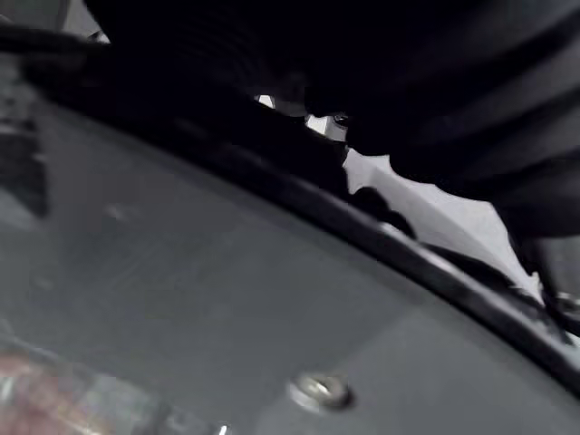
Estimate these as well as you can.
I'd like to know which is nearer the camera: the spot at pixel <69, 117> or the spot at pixel <25, 400>.
The spot at pixel <69, 117> is nearer the lens.
camera to the spot at pixel <256, 46> distance pls
(Unit: millimeters)
That's 62 millimetres.
what depth is the spot at pixel <63, 415> at
(Unit: millimeters)
Its depth is about 68 millimetres.
Not the pixel distance, the real one: how far is the spot at pixel <256, 46> from the spot at pixel <556, 288>? (Unit: millimeters)
Close to 101 millimetres.
What's the depth of the spot at pixel <82, 400> in this frame? (Unit: millimeters)
Its depth is about 68 millimetres.
Not the pixel distance, the real one: how far is the spot at pixel <69, 117> from the spot at pixel <63, 415>? (Unit: millimeters)
They're about 72 millimetres apart.
the spot at pixel <556, 288> or the spot at pixel <121, 206> nearer to camera
That would be the spot at pixel <121, 206>.
If you stretched a string from the spot at pixel <82, 400> straight to the spot at pixel <121, 206>, how long would it be? (Unit: millimeters)
About 53 millimetres apart.
